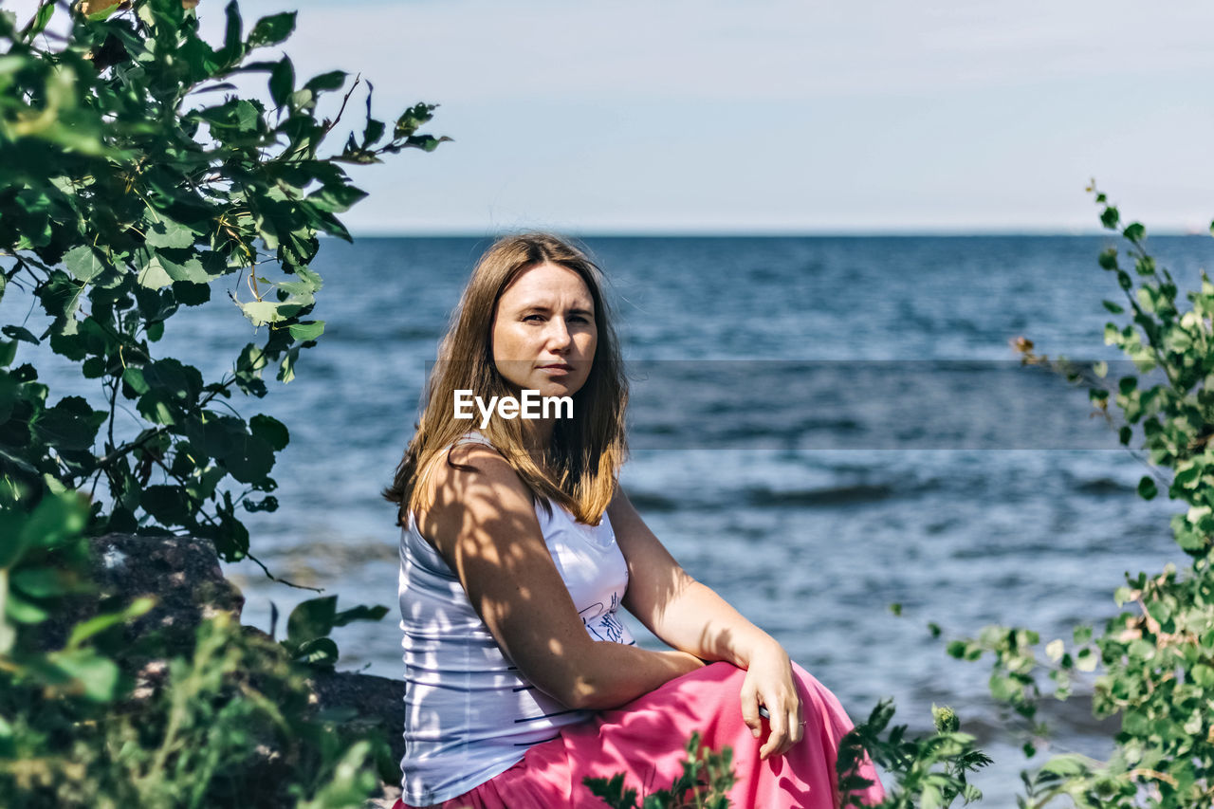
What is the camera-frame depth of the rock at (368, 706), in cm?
315.2
